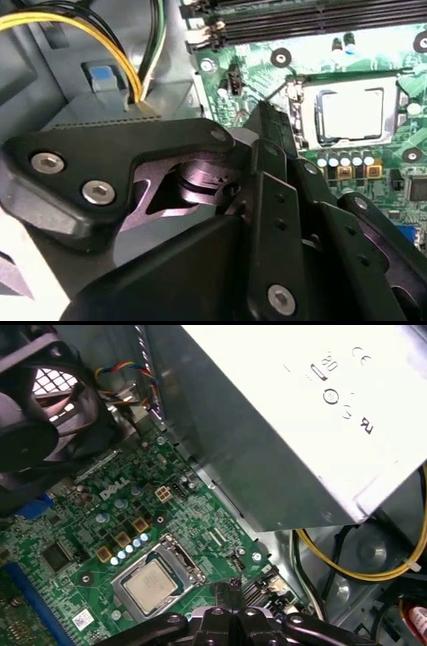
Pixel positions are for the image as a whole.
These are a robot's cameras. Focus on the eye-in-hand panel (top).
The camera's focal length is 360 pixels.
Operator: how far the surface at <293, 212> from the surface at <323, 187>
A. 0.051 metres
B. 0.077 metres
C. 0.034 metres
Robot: C. 0.034 metres
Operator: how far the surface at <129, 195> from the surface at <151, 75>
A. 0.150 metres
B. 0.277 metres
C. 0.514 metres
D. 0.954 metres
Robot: A. 0.150 metres
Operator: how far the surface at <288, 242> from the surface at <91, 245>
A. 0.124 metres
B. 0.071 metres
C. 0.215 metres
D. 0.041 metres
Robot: D. 0.041 metres
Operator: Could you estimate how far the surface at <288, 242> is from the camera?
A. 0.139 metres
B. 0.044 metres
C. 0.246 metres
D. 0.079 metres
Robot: D. 0.079 metres
